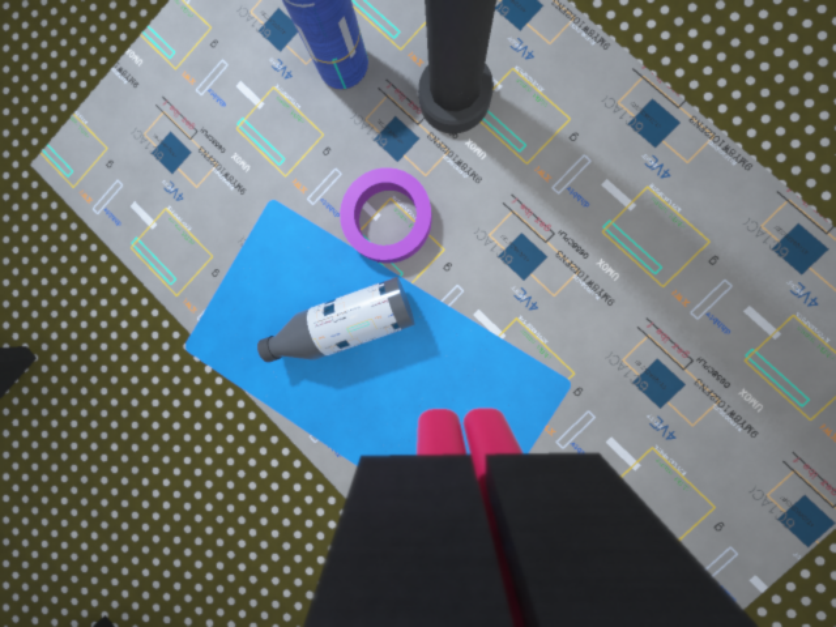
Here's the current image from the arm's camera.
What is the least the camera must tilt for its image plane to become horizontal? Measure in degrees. 5°.
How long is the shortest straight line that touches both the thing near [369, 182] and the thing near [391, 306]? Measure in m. 0.024 meters.
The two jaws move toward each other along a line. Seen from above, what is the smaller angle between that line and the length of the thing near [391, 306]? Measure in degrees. 18°.
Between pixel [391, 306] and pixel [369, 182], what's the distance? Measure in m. 0.158 meters.
